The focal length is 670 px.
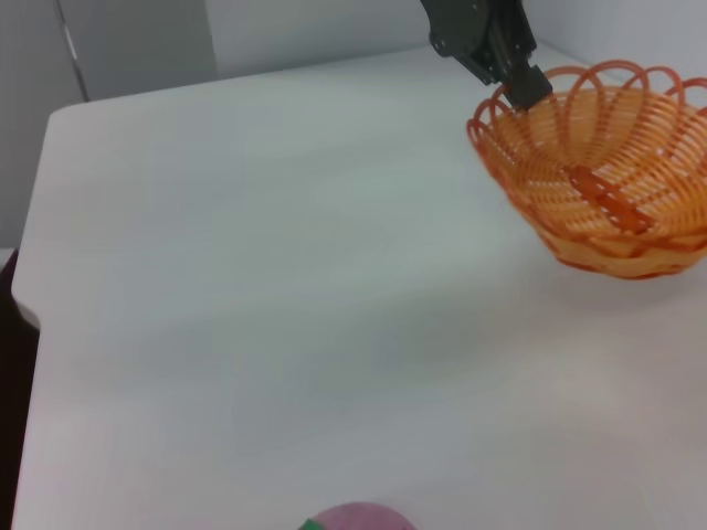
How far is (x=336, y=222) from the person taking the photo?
49.9 cm

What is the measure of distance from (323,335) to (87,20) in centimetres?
87.7

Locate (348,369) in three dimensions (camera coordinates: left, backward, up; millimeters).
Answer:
(7, -365, -56)

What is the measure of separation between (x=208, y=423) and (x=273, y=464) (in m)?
0.05

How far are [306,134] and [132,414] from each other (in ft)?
1.21

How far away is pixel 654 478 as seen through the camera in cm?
29.2

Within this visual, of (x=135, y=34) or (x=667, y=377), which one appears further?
(x=135, y=34)

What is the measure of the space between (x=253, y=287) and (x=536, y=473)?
217 mm

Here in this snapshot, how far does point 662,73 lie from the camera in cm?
63.1

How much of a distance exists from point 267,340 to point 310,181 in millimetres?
205

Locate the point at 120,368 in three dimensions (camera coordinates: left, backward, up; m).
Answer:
(0.136, -0.382, -0.058)

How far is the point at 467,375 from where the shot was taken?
353 mm

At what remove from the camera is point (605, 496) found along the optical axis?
0.29 metres

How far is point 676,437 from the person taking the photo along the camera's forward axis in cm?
30.9

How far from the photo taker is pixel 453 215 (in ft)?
1.61

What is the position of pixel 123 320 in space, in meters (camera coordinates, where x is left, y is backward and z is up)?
(0.148, -0.420, -0.034)

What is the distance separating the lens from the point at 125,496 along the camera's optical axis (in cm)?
30.7

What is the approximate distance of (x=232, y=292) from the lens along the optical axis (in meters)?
0.43

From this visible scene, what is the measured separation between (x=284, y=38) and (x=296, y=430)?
1.971 ft

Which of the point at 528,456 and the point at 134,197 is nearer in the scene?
the point at 528,456

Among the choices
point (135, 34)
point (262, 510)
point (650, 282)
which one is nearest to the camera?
point (262, 510)

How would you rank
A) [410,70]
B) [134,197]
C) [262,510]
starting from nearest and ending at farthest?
[262,510] → [134,197] → [410,70]
